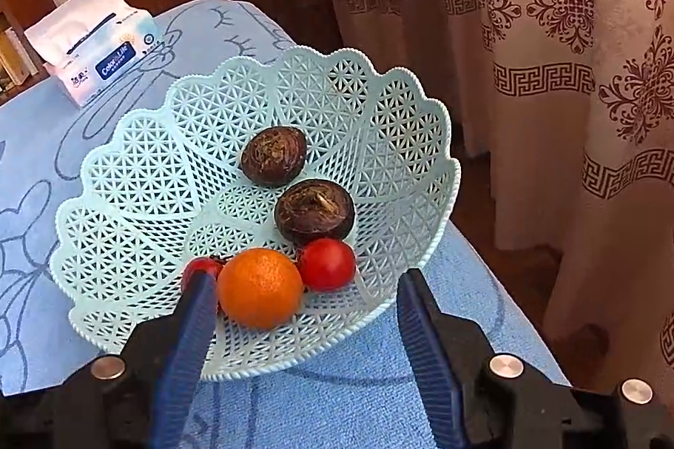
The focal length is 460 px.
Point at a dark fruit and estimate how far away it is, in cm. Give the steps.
Position in the image: (272, 157)
Edges: (241, 157), (305, 157)
Span in the image = 305 - 241 = 64 px
Physical span ≈ 4.0 cm
Distance from the camera = focal length · physical span / span in the image = 460 · 4.0 / 64 = 28.8 cm
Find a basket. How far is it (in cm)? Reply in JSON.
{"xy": [166, 197], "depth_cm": 28.2}
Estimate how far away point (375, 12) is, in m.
0.941
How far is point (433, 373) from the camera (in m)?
0.082
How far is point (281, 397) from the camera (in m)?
0.183
